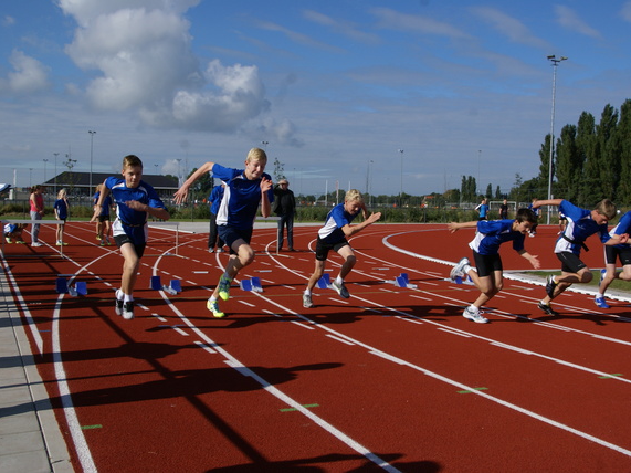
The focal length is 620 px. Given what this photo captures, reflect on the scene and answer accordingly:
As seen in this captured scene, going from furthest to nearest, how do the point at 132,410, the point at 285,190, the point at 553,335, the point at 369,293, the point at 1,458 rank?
1. the point at 285,190
2. the point at 369,293
3. the point at 553,335
4. the point at 132,410
5. the point at 1,458

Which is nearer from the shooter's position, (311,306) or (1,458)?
(1,458)

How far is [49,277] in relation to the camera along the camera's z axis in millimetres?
11509

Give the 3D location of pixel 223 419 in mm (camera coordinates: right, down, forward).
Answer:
(-642, 1281, 4355)

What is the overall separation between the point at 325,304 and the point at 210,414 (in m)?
5.16

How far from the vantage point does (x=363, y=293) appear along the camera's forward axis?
1079 centimetres

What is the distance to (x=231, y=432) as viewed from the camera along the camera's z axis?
162 inches

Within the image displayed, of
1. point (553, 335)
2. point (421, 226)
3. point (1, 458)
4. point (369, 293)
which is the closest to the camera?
point (1, 458)

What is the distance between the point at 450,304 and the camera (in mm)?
9873

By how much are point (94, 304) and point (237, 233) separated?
2420 mm

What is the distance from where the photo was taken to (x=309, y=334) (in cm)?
726

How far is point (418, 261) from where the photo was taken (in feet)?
56.3

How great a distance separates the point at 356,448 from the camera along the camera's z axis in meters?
3.92

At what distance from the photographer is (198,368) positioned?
5607mm

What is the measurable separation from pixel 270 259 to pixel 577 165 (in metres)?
57.8

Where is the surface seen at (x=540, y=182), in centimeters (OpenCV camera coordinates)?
(2472, -587, 6841)

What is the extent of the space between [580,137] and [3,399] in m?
69.1

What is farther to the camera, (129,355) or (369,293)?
(369,293)

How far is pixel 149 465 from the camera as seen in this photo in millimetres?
3578

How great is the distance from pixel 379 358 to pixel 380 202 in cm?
5695

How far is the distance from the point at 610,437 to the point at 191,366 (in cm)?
345

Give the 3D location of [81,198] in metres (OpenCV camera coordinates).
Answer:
(-18.57, -3.02, 49.23)

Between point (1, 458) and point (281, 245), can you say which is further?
point (281, 245)
